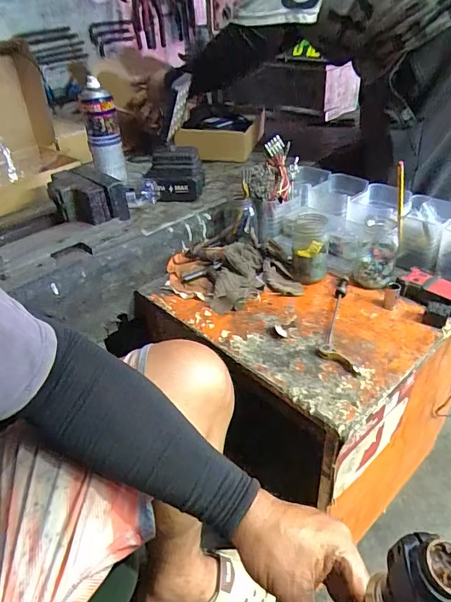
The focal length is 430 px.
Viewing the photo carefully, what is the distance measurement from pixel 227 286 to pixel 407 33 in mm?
539

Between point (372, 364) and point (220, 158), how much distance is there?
0.670 meters

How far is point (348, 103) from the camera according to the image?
53.39 inches

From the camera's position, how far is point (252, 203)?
0.813 metres

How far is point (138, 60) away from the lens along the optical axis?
4.123 feet

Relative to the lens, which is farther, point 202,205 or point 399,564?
point 202,205

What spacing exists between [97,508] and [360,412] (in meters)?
0.313

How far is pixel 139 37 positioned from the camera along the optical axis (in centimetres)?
126.3

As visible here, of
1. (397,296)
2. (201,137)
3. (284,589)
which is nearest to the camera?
(284,589)

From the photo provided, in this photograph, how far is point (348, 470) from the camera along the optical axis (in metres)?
0.585

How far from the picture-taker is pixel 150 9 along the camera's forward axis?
1253 mm

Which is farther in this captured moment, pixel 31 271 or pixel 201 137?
pixel 201 137

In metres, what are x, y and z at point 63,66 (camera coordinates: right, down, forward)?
(-0.433, -0.625, 1.140)

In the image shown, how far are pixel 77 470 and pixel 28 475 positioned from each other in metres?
0.047

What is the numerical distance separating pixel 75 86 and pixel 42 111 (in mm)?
279

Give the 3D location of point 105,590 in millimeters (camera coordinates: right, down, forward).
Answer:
(-143, 345, 509)

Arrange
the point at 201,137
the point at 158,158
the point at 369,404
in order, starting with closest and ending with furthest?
the point at 369,404
the point at 158,158
the point at 201,137

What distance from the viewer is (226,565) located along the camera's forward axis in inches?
28.34

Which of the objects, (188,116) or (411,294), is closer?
(411,294)

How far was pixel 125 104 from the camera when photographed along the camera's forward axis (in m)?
1.064

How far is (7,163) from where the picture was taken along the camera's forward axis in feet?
2.940

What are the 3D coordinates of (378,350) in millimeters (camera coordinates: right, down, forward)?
(211, 69, 589)

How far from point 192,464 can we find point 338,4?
0.804 m
